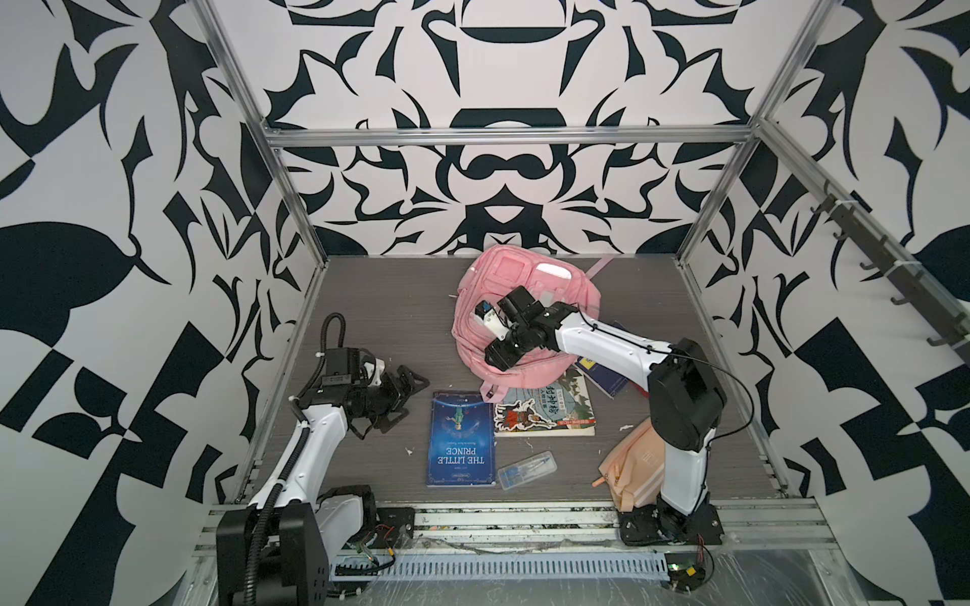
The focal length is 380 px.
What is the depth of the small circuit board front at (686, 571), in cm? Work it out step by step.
Edges: (668, 571), (705, 571)
Physical span ≈ 6.6 cm
Span in the image = 705 − 668 = 37 px
Distance = focal length × physical span ÷ span in the image = 380 × 6.6 ÷ 37 = 67.8 cm
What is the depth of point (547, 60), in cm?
83.9
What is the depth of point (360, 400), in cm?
70.1
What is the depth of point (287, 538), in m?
0.400
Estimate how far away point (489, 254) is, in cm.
117.1
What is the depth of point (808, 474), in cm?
80.2
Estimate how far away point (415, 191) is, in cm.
110.9
